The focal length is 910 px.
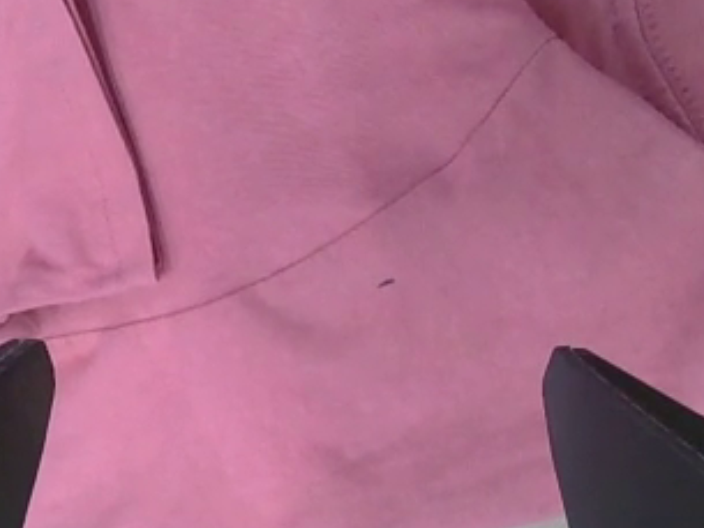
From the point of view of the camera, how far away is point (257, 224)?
283 mm

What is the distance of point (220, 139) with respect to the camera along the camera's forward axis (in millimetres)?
282

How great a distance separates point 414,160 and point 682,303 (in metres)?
0.08

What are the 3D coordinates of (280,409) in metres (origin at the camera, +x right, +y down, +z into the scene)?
(-0.024, 0.048, 0.297)

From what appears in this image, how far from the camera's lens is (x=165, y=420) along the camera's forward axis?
0.32 m

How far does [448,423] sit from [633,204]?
8.5 cm

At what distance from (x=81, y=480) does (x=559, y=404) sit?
25.1 cm

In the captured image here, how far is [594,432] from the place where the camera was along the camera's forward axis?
127 mm

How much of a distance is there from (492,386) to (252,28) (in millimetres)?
126

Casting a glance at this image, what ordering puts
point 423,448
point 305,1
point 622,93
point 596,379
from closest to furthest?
point 596,379 < point 622,93 < point 305,1 < point 423,448

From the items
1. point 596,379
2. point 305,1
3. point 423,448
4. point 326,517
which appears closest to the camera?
point 596,379

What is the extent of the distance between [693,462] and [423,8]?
17.1 centimetres

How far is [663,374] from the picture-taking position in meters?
0.24

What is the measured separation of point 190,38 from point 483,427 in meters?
0.15

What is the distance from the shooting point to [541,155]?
0.24 m

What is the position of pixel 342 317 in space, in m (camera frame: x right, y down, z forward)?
(-0.003, 0.016, 0.279)

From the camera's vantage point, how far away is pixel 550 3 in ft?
0.74

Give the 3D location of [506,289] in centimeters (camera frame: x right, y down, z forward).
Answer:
(4.3, 0.7, 25.3)

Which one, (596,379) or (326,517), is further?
(326,517)

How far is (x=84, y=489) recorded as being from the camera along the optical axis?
0.35 m

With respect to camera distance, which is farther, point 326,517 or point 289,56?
point 326,517

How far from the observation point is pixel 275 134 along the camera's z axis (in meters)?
0.27

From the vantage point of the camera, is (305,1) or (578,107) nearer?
(578,107)
